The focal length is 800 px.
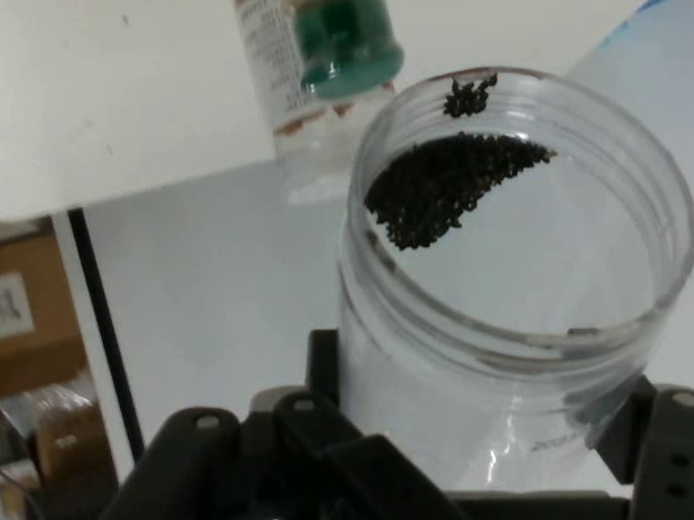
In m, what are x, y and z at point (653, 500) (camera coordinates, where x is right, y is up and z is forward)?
(0.041, -0.032, 0.108)

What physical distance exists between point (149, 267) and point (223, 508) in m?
0.90

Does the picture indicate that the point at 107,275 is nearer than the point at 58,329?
Yes

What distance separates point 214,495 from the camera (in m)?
0.13

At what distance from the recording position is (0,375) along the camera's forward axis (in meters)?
1.27

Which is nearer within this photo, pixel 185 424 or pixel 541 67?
pixel 185 424

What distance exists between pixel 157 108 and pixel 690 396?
0.49 m

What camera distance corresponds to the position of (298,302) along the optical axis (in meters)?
1.01

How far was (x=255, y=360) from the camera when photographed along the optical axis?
101.6 centimetres

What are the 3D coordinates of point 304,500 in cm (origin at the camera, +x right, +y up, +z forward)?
(-0.7, -4.0, 13.3)

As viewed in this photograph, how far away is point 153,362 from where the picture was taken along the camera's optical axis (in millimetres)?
1014

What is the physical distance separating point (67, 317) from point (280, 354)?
437 millimetres

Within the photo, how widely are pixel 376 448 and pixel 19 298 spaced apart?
1.26m

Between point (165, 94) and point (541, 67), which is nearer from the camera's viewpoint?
point (165, 94)

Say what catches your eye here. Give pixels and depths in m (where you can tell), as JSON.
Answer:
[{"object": "jar", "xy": [516, 285]}, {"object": "green-capped bottle", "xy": [331, 46], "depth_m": 0.259}]

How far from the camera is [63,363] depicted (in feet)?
4.19

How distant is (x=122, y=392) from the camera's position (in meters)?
0.99

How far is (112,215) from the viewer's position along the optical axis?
997 mm
